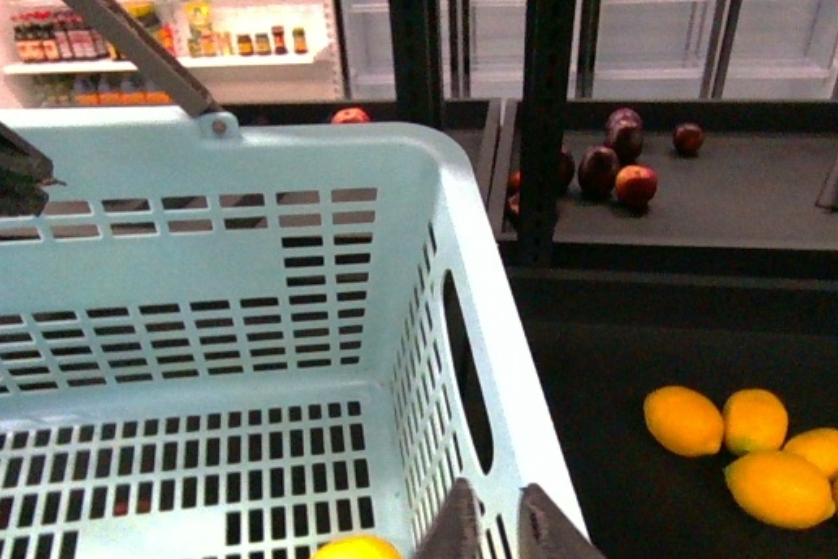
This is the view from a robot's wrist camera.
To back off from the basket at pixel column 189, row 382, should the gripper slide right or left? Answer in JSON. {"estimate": "right"}
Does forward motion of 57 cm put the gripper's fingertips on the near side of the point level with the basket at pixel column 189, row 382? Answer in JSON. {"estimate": false}
